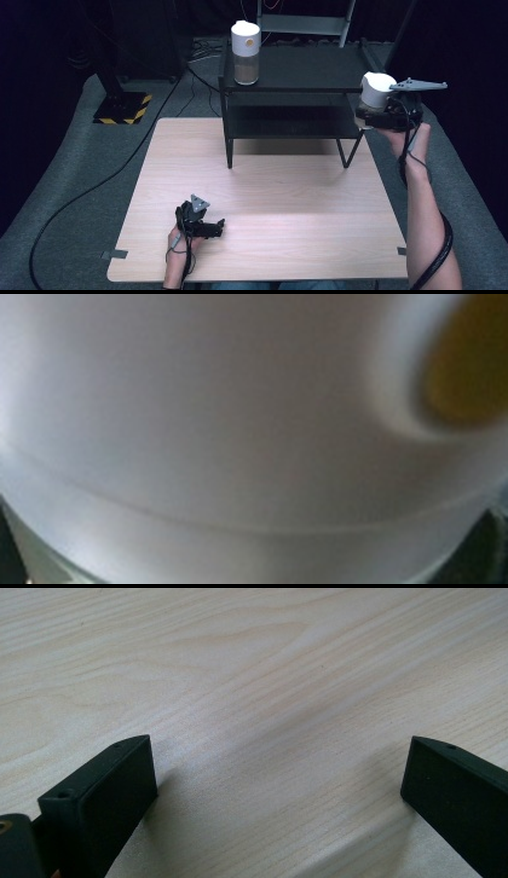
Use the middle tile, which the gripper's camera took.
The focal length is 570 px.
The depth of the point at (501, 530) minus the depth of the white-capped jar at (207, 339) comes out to 41 mm.
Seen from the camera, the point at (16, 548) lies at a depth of 84 mm.
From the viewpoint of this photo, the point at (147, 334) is 41 mm away.
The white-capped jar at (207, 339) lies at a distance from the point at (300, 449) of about 13 mm.
